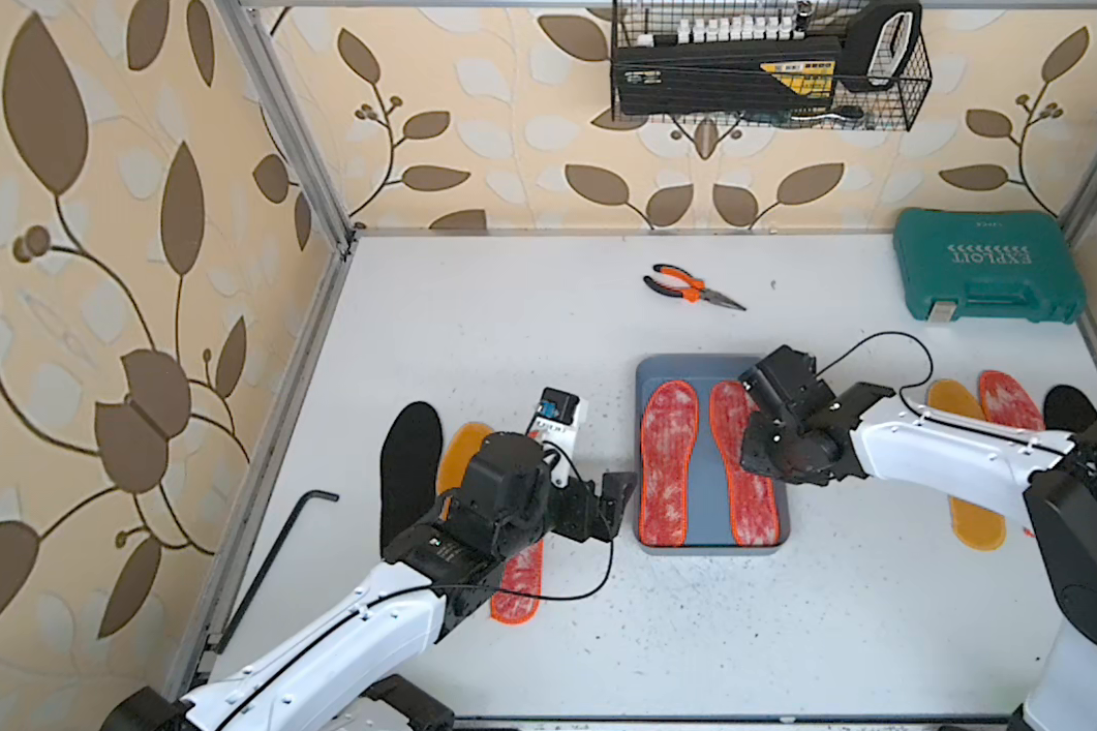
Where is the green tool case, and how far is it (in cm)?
(954, 264), 112.9 cm
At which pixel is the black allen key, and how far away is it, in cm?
(307, 493), 94.6 cm
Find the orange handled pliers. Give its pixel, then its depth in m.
(695, 291), 1.140 m
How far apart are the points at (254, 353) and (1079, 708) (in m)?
1.009
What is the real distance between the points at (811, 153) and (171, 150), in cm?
83.4
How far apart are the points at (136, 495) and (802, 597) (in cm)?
73.0
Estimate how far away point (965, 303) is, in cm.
108.6
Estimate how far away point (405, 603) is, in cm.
56.2
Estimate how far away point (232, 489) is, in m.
0.978
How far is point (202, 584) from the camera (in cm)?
92.7
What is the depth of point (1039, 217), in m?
1.228
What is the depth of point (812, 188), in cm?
120.2
